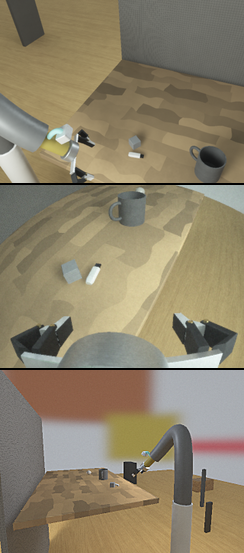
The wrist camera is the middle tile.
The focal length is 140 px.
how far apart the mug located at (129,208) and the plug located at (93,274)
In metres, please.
Roughly 0.206 metres in a straight line.
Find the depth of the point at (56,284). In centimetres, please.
It's roughly 27.9 centimetres from the lens.
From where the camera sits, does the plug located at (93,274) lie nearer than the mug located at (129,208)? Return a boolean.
True
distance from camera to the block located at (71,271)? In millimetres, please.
About 257 millimetres from the camera.
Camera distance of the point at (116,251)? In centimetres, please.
32.8 centimetres, roughly.
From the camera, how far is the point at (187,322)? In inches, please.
The depth is 3.8 inches.
